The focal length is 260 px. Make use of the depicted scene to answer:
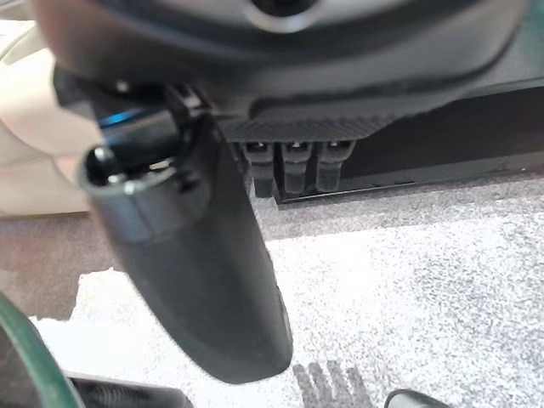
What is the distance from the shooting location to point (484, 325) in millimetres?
359

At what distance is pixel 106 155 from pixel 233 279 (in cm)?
4.2

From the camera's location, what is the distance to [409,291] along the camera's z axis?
409 millimetres

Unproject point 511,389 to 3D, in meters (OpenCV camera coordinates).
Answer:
(0.302, 0.224, 0.312)

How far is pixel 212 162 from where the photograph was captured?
0.193 ft

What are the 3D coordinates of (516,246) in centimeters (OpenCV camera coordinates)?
(39.4, 5.6, 40.6)

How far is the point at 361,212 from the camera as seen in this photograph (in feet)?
1.644

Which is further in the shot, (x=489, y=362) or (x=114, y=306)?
(x=114, y=306)

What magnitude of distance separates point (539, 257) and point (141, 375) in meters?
0.681

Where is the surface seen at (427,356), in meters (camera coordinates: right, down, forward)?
(0.219, 0.203, 0.356)

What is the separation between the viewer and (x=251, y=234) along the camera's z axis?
0.073 metres

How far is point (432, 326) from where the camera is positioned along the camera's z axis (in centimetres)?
37.5

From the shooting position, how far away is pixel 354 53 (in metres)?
0.046

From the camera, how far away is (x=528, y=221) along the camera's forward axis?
16.58 inches

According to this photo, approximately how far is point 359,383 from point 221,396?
0.215 metres

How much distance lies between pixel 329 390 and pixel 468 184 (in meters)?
0.436

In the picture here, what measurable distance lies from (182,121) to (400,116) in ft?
0.163

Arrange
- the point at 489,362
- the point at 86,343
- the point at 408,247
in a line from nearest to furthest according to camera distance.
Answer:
the point at 489,362 → the point at 408,247 → the point at 86,343

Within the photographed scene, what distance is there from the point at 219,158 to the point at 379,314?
16.63 inches

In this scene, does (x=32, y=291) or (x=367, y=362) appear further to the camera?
(x=32, y=291)

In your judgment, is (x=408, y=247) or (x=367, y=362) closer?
(x=367, y=362)

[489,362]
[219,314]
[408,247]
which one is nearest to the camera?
[219,314]

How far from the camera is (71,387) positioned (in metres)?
0.129
